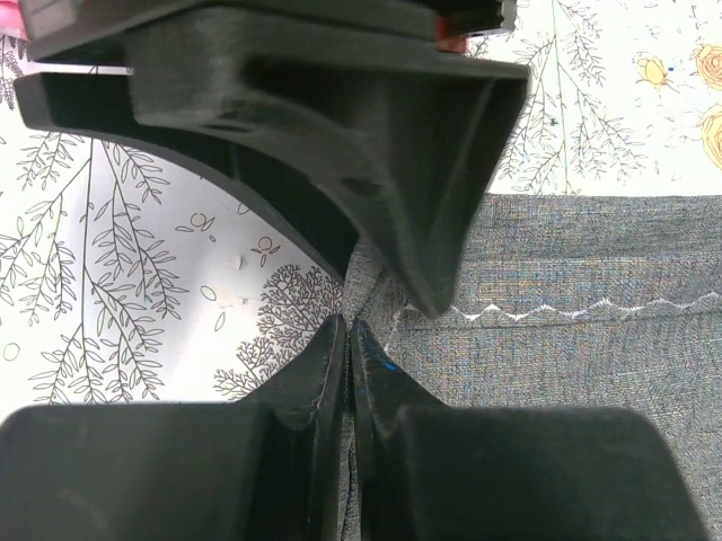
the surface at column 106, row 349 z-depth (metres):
0.164
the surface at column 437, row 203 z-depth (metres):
0.118
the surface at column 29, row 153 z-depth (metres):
0.175
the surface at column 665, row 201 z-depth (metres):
0.189
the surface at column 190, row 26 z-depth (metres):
0.052
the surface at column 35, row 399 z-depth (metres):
0.158
